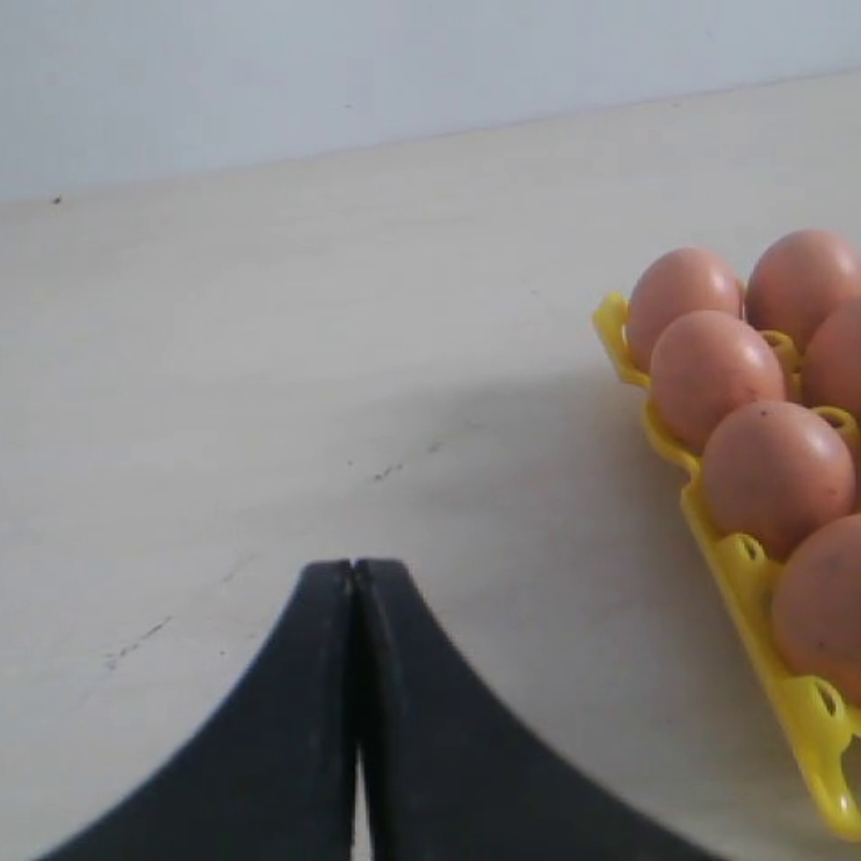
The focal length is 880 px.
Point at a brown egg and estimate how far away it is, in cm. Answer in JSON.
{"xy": [714, 366], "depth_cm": 28.8}
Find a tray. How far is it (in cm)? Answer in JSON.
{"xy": [822, 725], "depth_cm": 22.0}
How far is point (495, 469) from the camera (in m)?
0.362
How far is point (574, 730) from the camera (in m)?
0.266
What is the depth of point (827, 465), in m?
0.251
